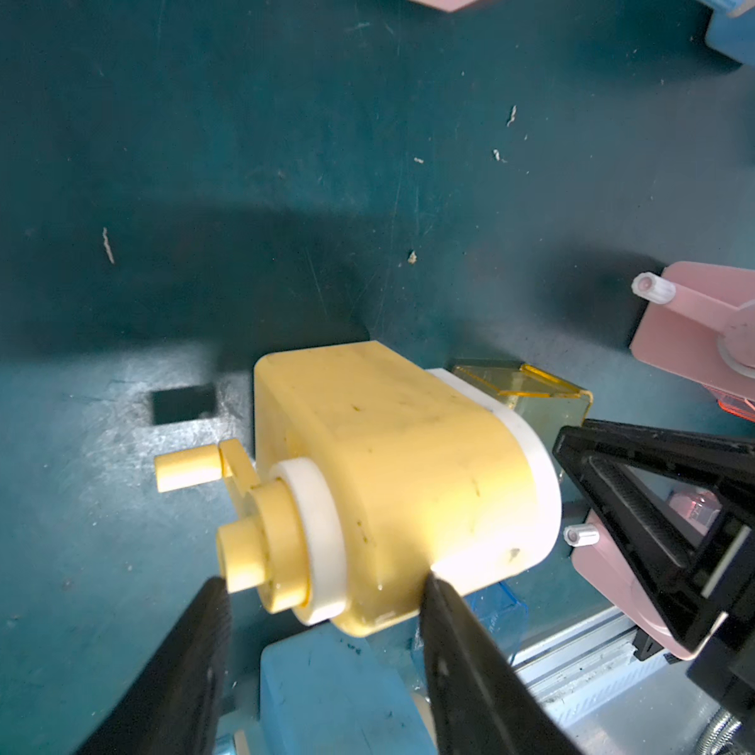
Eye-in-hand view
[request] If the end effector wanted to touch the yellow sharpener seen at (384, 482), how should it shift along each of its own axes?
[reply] In the gripper's own frame, the offset from the fingertips to the yellow sharpener seen at (384, 482) is 1.2cm right, 2.8cm up and 0.8cm forward.
